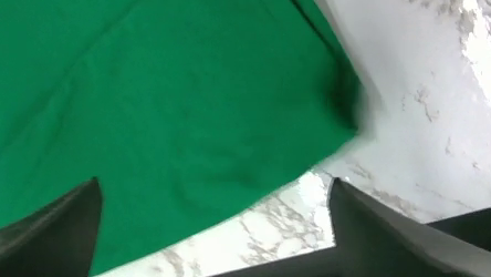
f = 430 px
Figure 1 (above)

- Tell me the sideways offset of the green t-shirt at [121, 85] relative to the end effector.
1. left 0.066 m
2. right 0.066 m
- 1.
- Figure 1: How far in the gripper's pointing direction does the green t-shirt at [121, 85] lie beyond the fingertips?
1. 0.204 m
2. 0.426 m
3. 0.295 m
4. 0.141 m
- 4.
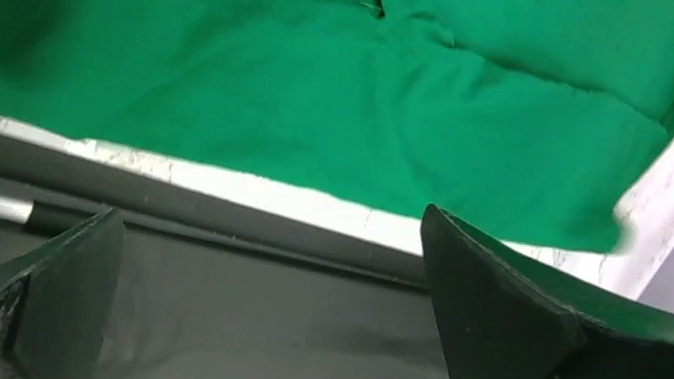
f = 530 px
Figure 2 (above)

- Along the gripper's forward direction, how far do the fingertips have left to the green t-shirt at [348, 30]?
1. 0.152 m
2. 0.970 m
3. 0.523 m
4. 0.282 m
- 1.
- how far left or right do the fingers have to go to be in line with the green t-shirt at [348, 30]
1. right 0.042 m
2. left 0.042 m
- 1.
